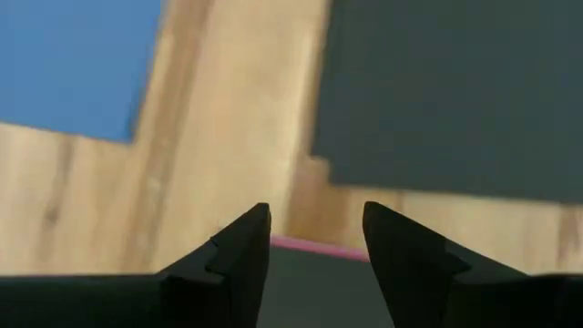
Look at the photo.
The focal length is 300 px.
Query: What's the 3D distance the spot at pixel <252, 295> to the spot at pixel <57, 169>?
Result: roughly 16.8 cm
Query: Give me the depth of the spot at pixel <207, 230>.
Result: roughly 16.2 cm
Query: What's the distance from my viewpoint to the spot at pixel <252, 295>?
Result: roughly 7.8 cm
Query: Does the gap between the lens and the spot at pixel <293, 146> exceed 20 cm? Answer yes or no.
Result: no
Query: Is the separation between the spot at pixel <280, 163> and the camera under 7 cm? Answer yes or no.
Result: no
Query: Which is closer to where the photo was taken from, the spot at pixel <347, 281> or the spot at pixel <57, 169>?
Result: the spot at pixel <347, 281>
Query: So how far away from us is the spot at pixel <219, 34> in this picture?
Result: roughly 17.6 cm
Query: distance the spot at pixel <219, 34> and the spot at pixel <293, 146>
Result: roughly 8.2 cm
